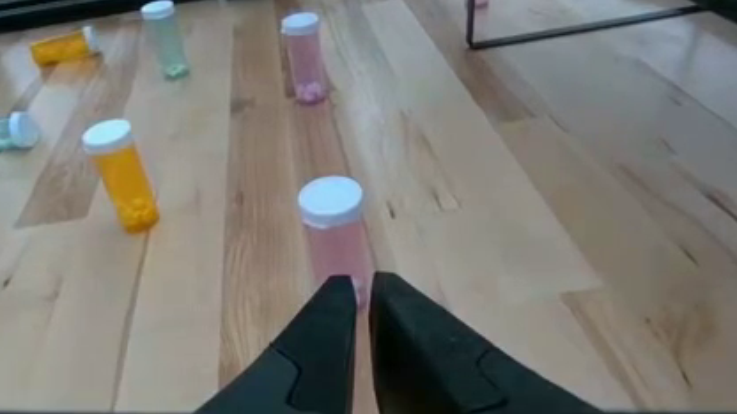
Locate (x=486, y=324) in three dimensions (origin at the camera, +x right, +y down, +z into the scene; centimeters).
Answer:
(5.0, 5.1, 25.5)

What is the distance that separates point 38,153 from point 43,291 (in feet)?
0.528

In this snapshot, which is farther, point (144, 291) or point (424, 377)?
point (144, 291)

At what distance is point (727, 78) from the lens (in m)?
0.409

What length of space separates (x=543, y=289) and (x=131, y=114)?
0.336 meters

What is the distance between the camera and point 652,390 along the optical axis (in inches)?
8.90

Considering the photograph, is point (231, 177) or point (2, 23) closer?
point (231, 177)

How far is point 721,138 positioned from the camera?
353mm

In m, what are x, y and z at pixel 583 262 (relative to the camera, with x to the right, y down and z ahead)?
(0.100, 0.026, 0.281)

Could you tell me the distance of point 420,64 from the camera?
18.27 inches

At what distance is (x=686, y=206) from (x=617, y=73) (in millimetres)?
152

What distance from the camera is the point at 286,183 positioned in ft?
1.148

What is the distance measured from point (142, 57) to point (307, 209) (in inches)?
15.29

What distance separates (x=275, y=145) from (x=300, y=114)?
44 millimetres

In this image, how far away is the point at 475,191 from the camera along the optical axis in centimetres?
33.0

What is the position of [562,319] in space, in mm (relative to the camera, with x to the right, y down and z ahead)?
(82, 48, 255)

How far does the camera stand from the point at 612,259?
28.1 cm

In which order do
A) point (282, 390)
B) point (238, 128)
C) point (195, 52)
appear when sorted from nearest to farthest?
1. point (282, 390)
2. point (238, 128)
3. point (195, 52)

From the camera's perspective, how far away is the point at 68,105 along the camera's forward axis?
0.460m

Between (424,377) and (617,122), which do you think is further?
(617,122)

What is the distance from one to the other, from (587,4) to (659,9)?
0.058 metres

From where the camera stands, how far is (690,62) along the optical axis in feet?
1.417

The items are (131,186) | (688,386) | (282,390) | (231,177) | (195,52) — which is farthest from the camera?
(195,52)
